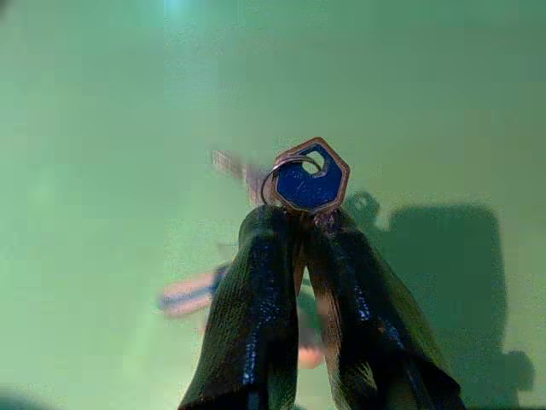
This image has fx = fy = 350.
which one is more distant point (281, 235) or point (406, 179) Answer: point (406, 179)
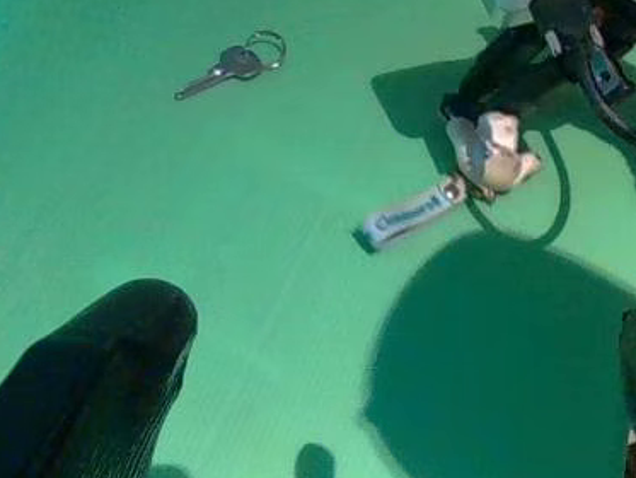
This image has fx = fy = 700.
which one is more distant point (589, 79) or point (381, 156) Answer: point (381, 156)
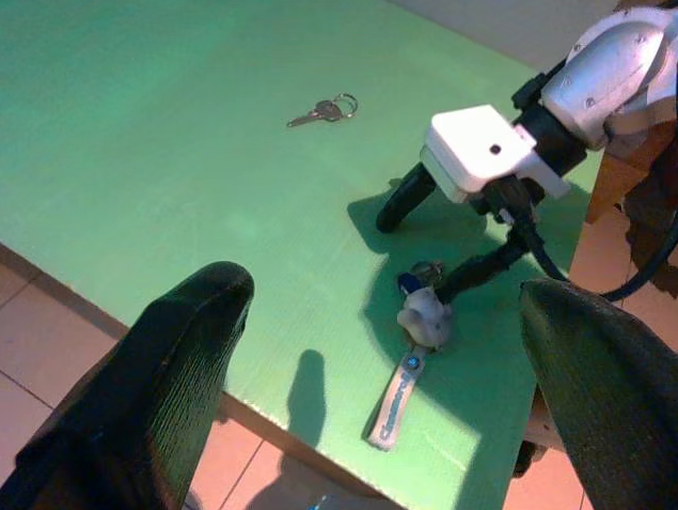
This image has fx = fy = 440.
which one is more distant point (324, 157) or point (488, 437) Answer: point (324, 157)
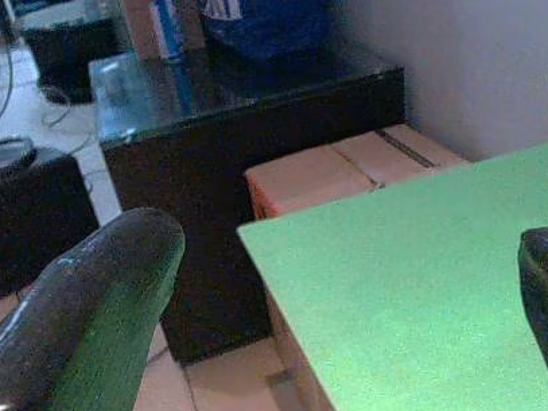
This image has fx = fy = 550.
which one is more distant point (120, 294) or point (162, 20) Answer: point (162, 20)
